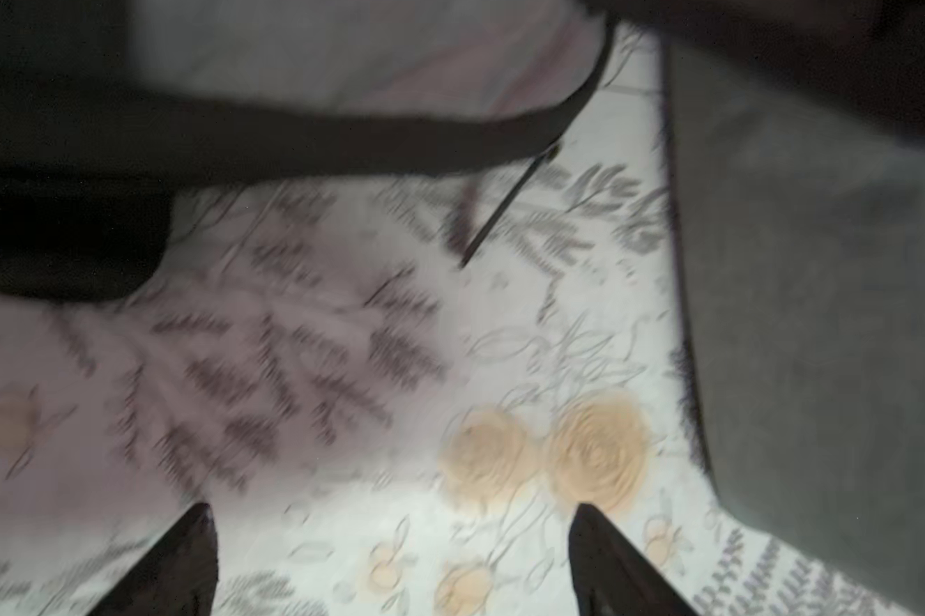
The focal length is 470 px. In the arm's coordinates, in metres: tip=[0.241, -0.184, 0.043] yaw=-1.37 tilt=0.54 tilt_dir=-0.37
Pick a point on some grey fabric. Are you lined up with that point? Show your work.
Grey fabric: at (849, 392)
Going straight down, the gripper lands at: (370, 440)
Gap right in the image: about 0.108 m
Gap up in the image: about 0.016 m
Image right, in the arm's axes = (cos(yaw), sin(yaw)) = (cos(-1.37), sin(-1.37)) = (0.199, -0.980)
Image up, in the arm's axes = (-sin(yaw), cos(yaw)) = (0.980, 0.199)
Move = gap right * image right + gap up * image up = 0.108 * (0.199, -0.980) + 0.016 * (0.980, 0.199) = (0.037, -0.103) m
New position = tip + move = (0.241, -0.184) + (0.037, -0.103) = (0.278, -0.287) m
Length of the move = sqrt(0.037^2 + (-0.103)^2) = 0.109 m
Lined up (within 0.02 m)? 0.109 >= 0.02, so no
